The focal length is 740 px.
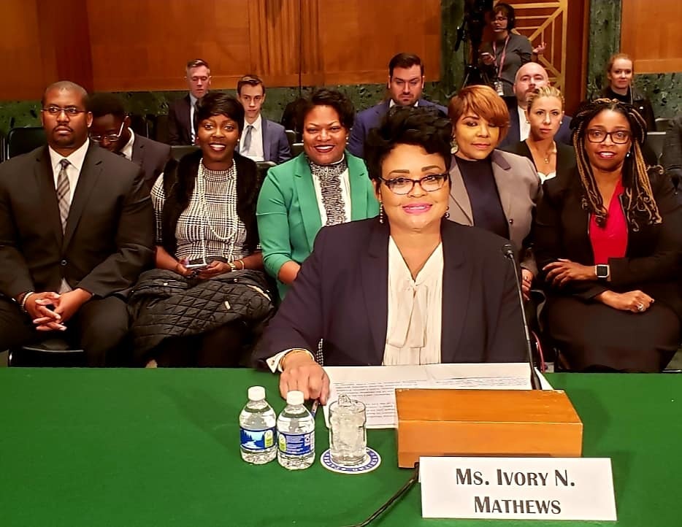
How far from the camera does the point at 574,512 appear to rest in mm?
1164

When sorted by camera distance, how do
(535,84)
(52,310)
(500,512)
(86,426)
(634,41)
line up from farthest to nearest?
(634,41) > (535,84) > (52,310) > (86,426) > (500,512)

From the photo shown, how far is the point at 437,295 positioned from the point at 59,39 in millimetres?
5778

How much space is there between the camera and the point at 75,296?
2.83m

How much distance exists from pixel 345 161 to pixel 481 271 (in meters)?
1.31

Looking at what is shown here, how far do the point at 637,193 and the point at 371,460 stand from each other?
191 cm

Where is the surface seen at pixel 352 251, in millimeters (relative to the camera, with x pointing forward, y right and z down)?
(1917, 29, -31)

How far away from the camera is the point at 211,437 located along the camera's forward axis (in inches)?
57.0

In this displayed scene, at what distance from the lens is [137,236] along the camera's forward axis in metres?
3.02

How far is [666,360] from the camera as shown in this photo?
105 inches

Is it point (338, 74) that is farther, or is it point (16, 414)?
point (338, 74)

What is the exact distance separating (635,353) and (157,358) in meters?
1.70

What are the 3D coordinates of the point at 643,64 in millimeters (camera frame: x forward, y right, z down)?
(6742, 2743, -1803)

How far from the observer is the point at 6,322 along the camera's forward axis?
9.00ft

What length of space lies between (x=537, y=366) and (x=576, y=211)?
976 millimetres

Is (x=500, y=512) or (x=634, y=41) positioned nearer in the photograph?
(x=500, y=512)

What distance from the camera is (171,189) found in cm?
317

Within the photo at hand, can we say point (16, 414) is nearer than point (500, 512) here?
No

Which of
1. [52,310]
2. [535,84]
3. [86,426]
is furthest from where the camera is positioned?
[535,84]

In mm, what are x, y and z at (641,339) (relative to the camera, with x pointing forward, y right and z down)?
(2641, 1067, 271)

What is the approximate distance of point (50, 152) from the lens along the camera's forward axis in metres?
3.03

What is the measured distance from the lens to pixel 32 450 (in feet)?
4.60

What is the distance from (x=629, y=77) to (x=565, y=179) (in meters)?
3.17
